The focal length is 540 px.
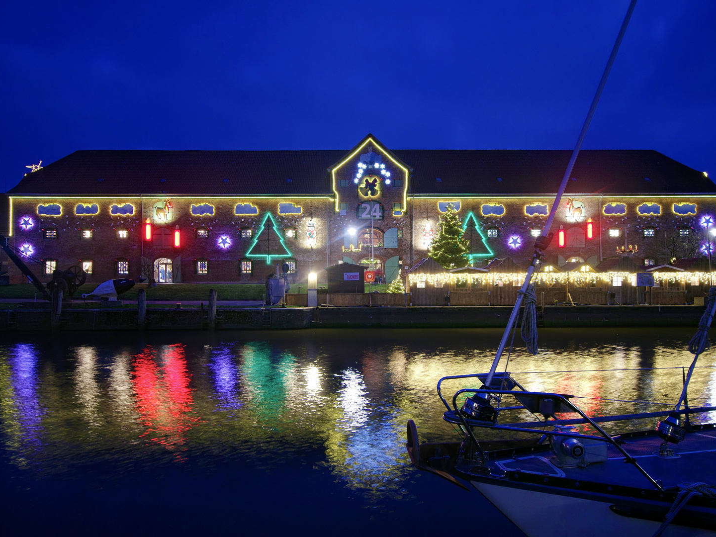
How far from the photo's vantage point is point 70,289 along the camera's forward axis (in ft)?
123

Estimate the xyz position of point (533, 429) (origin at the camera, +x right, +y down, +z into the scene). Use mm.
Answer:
(2105, 1925, 6465)

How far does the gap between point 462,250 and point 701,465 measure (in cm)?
3665

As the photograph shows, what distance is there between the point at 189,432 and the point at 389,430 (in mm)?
4016

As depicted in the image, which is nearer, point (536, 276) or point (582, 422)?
point (582, 422)

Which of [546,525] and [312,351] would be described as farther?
[312,351]

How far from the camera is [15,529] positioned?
23.4 feet

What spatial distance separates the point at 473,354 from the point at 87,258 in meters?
39.4

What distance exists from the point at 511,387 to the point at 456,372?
9622 mm

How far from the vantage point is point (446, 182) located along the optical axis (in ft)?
163

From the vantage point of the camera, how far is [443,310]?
2991 cm

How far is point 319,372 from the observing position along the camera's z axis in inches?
686

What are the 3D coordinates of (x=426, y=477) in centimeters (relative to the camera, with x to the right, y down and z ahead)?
(108, 330, 854)

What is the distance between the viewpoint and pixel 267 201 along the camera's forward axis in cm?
4839

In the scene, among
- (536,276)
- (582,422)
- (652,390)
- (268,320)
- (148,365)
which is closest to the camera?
(582,422)

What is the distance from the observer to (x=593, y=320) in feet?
98.7

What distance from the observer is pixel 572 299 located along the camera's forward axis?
105ft

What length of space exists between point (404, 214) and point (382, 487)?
1607 inches

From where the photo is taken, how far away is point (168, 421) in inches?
461

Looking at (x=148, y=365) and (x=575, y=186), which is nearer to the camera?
(x=148, y=365)

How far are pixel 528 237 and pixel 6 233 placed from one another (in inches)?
2444

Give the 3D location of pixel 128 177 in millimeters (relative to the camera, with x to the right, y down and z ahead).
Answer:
(-21064, -8362, 49680)

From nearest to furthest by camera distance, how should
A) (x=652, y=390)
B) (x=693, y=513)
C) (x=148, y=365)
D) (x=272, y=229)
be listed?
(x=693, y=513)
(x=652, y=390)
(x=148, y=365)
(x=272, y=229)
